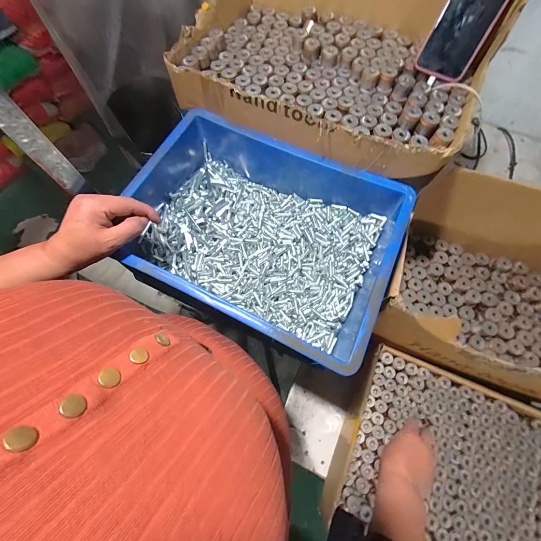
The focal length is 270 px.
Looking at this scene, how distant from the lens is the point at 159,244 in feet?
1.569

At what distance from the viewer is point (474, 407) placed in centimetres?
53.1

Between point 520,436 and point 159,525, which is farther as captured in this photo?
point 520,436

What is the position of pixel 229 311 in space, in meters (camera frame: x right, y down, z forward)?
(-0.053, 0.052, 0.346)

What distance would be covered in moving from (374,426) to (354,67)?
0.667 meters

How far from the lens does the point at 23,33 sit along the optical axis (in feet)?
4.833

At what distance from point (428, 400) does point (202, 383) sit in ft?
1.716

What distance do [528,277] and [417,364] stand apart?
0.382 meters

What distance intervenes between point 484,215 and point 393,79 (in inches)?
14.04

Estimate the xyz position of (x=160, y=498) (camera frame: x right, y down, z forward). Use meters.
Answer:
(-0.056, 0.115, 0.137)

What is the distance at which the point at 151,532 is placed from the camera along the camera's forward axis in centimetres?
12.6

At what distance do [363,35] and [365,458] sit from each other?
2.563 feet

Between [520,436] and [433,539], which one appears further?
[520,436]

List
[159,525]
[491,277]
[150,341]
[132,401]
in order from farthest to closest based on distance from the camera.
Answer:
[491,277]
[150,341]
[132,401]
[159,525]

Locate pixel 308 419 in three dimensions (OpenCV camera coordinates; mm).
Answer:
(87, 341, 622)

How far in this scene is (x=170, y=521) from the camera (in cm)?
13.2

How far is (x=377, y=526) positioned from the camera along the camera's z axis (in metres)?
0.343

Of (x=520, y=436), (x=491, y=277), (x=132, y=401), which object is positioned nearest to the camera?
(x=132, y=401)

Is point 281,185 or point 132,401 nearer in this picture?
point 132,401

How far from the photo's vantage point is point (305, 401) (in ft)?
2.075

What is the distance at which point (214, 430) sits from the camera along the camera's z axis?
173mm

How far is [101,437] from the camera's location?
0.143 meters

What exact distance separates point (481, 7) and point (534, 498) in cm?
81.2
